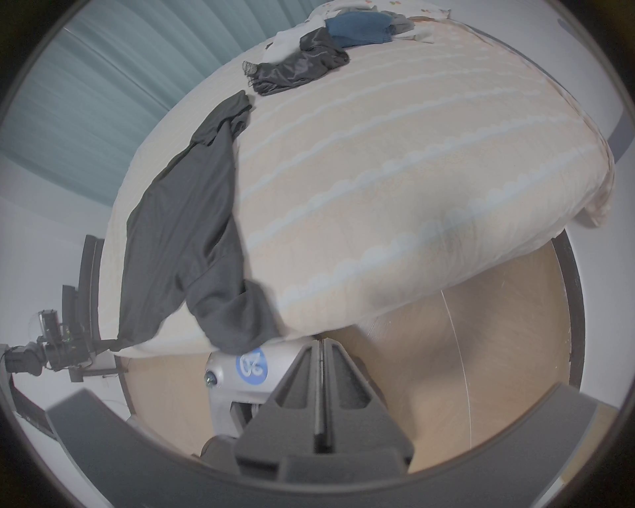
Question: Out of pixel column 423, row 127 and pixel column 207, row 181, which is closer in? Use a full sentence.
Answer: Depth-wise, of pixel column 423, row 127 and pixel column 207, row 181, the nearer is pixel column 423, row 127.

Question: How far away from the viewer does pixel column 371, row 227 sit? Round it. Tell me briefly.
Answer: The depth of pixel column 371, row 227 is 15 cm.

Question: Compare the depth of pixel column 456, row 266 and pixel column 242, row 321. Which is farther? Use a full sentence.
Answer: Comparing pixel column 456, row 266 with pixel column 242, row 321, the object at greater depth is pixel column 242, row 321.

Question: what is distance of pixel column 369, row 177 to the camera
Round it. Use a full sentence.
Answer: In this image, the depth of pixel column 369, row 177 is roughly 16 cm.

Question: How far away from the viewer does pixel column 272, row 138 sit? Round it. Tell me briefly.
Answer: Pixel column 272, row 138 is at a depth of 23 cm.

Question: What is the direct line distance between pixel column 272, row 138 and pixel column 423, row 127? Round it. Use a full sentence.
Answer: Taking depth into account, pixel column 272, row 138 and pixel column 423, row 127 are 21 cm apart.

